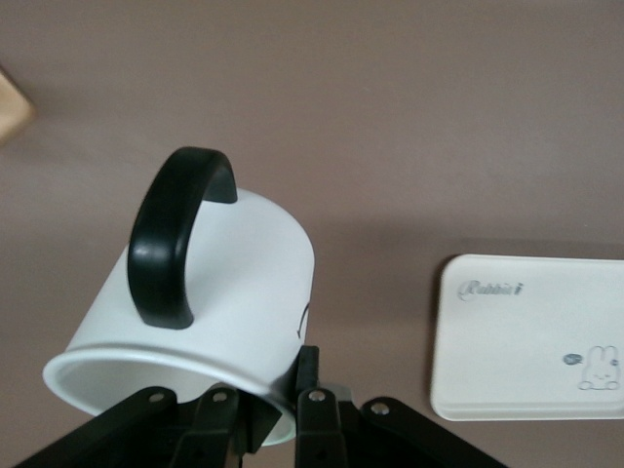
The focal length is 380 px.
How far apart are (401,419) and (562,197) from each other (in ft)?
1.628

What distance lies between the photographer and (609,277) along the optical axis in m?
0.503

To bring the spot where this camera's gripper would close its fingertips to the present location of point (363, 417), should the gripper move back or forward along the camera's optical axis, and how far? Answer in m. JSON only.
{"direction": "back", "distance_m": 0.055}

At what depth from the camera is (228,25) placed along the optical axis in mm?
428

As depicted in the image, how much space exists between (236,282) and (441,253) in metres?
0.399

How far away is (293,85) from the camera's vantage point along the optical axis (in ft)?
1.450

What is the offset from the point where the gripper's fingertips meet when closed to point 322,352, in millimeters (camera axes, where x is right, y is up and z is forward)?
(19, -82, 312)

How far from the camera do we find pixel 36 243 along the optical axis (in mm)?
430

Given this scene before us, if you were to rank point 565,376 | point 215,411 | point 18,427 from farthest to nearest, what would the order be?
point 565,376, point 18,427, point 215,411

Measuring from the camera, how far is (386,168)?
46.3 cm

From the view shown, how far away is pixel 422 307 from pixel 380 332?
0.206 feet

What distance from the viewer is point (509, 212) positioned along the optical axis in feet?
1.586

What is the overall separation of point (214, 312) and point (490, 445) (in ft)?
1.782

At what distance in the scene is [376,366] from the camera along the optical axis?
48.4 centimetres

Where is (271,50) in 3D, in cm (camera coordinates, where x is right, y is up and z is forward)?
(-5.0, 21.8, 43.6)

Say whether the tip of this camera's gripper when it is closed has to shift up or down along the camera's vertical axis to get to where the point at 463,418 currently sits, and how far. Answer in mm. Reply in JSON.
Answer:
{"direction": "down", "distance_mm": 175}

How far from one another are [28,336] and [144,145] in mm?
262

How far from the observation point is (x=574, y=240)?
1.628 ft

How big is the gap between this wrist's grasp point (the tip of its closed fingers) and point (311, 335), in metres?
0.314

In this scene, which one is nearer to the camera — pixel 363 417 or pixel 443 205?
pixel 363 417

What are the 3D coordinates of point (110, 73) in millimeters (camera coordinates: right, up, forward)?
(-230, 185, 421)

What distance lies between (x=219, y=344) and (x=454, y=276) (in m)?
0.421

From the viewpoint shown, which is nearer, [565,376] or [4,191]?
[4,191]

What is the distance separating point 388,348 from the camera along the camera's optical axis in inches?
19.04

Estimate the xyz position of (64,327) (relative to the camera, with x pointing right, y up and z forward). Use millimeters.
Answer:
(-295, -105, 442)

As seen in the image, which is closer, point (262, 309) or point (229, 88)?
point (262, 309)

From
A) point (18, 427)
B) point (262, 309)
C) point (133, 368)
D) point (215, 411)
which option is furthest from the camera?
point (18, 427)
